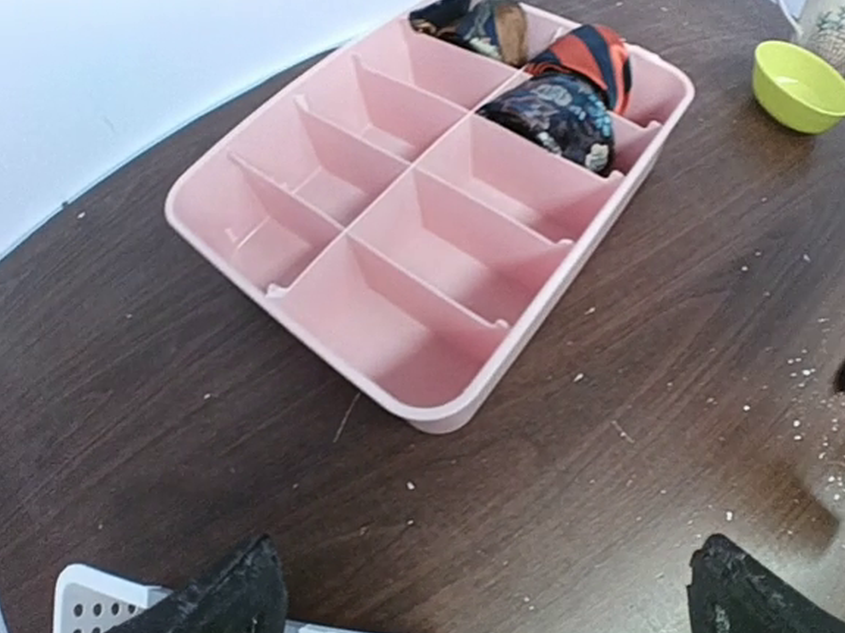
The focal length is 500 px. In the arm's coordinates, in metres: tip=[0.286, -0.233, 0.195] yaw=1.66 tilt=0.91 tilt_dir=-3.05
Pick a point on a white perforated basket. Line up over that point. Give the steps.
White perforated basket: pixel (94, 601)
Going straight down, the gripper lands at: (487, 562)
Gap right in the image ≈ -0.222 m
Gap up in the image ≈ -0.053 m
Image right, in the arm's axes = (cos(yaw), sin(yaw)) = (cos(1.66), sin(1.66)) = (-0.089, 0.996)
Image up, in the arm's axes = (-sin(yaw), cos(yaw)) = (-0.996, -0.089)
Move = gap right * image right + gap up * image up = -0.222 * (-0.089, 0.996) + (-0.053) * (-0.996, -0.089) = (0.073, -0.216) m
Goal = tip + move = (0.286, -0.233) + (0.073, -0.216) = (0.359, -0.449) m
Distance to move = sqrt(0.073^2 + (-0.216)^2) = 0.228 m
Already lined up (within 0.02 m)? 0.228 >= 0.02, so no
